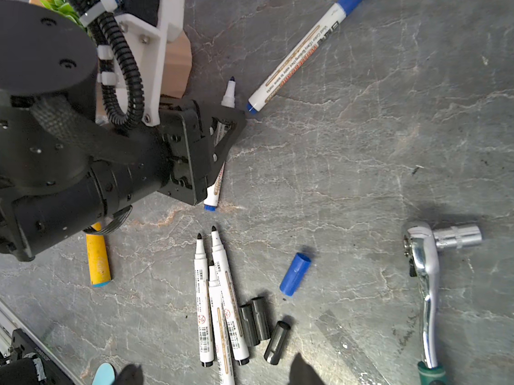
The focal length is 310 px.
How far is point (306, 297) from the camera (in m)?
0.264
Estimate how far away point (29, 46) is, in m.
0.121
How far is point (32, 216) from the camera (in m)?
0.166
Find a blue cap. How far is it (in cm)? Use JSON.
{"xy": [300, 263], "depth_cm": 25.4}
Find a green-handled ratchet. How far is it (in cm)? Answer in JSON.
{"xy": [425, 240], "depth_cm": 19.7}
